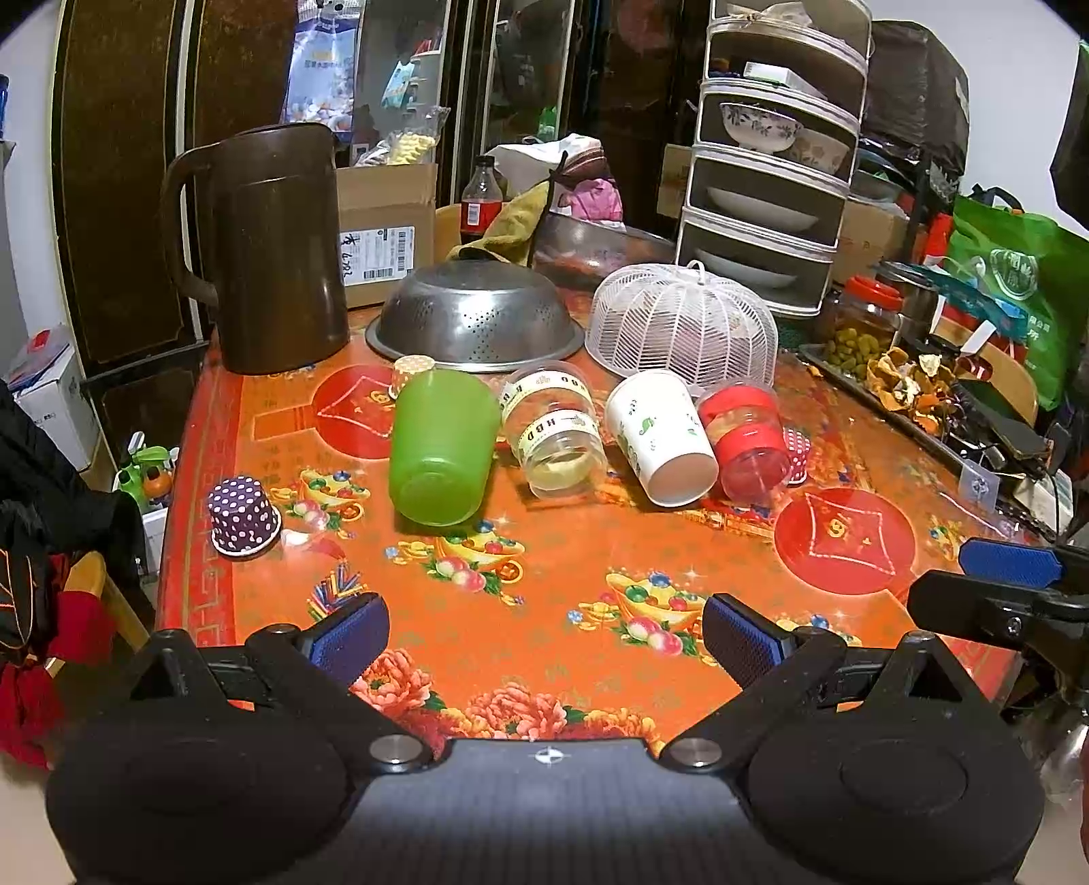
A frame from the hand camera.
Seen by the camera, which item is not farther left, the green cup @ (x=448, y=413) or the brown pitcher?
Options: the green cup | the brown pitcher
the green cup
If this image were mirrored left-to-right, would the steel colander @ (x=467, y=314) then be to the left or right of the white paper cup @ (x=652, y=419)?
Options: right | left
right
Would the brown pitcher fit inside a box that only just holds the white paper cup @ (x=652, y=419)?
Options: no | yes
no
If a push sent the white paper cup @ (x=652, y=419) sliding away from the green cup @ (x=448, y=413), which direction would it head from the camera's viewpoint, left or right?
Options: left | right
right
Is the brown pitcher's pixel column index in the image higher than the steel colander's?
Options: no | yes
no
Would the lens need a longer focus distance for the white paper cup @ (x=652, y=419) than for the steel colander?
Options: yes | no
no
